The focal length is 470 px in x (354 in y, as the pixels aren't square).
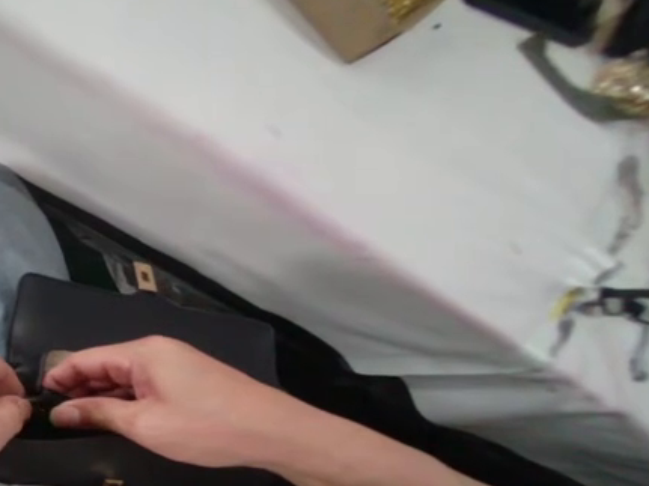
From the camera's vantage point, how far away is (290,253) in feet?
1.639

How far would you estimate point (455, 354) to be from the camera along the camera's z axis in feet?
2.060

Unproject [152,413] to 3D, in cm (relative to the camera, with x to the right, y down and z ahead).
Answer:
(-6.7, 11.1, 23.6)

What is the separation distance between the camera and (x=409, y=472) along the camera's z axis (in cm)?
26.2

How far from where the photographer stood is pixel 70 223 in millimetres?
999

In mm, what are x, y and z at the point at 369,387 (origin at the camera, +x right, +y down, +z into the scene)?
(138, 483, 1463)

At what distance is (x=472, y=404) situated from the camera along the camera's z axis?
2.411 ft

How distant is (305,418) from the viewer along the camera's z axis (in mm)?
255

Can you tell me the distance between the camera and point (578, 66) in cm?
70.7

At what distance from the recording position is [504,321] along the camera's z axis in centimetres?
58.8

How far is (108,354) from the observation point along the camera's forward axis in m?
0.260
